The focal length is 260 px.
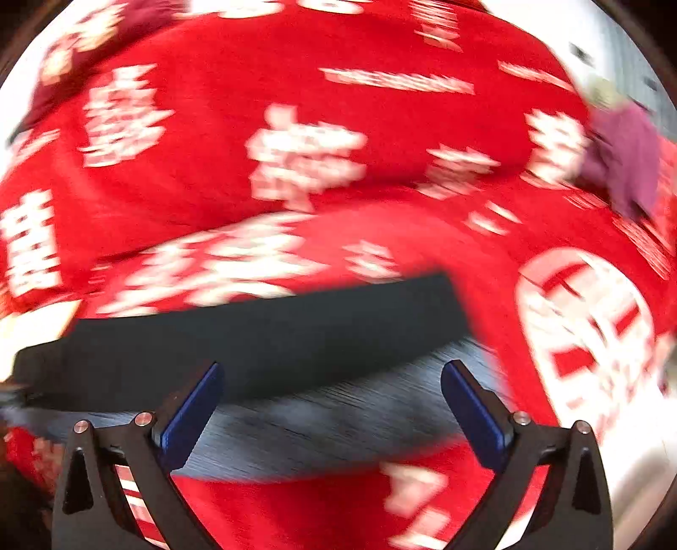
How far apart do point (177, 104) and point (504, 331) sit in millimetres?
622

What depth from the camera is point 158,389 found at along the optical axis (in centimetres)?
19.7

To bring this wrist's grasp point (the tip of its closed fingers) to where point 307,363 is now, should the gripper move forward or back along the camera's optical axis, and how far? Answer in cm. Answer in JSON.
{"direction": "forward", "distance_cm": 8.3}

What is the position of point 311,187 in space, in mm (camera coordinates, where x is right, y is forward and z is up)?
(-36, 443, 182)

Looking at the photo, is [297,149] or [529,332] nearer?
[529,332]

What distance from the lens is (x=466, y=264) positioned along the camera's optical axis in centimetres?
29.8

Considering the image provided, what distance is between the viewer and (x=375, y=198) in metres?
0.47

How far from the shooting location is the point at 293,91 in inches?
14.18

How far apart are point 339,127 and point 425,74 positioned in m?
0.23

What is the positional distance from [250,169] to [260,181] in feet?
0.10

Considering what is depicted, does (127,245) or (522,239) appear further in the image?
(127,245)

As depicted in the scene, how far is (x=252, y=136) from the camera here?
1.258ft

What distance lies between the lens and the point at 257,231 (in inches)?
17.70

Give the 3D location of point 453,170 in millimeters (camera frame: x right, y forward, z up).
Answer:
(251, 457, 243)

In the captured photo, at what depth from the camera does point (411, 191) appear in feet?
1.54

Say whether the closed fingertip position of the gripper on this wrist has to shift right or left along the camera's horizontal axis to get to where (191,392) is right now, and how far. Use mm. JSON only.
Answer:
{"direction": "left", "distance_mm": 54}

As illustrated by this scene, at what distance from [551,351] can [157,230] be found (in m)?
0.65

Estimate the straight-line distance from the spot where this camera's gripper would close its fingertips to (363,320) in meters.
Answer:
0.11

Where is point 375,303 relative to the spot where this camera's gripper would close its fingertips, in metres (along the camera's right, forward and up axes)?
(0.041, 0.120, 0.022)

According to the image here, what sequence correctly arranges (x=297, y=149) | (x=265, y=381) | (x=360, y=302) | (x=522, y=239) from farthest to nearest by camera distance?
(x=297, y=149) > (x=522, y=239) > (x=360, y=302) > (x=265, y=381)

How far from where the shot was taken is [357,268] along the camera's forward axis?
1.006ft

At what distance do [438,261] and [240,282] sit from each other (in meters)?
0.25

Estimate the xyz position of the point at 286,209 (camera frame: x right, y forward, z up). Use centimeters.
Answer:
(-8.5, 46.8, 14.8)

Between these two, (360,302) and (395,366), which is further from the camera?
(360,302)

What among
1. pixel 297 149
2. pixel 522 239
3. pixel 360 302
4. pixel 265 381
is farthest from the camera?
pixel 297 149

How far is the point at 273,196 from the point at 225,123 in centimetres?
16.9

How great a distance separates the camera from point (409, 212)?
433mm
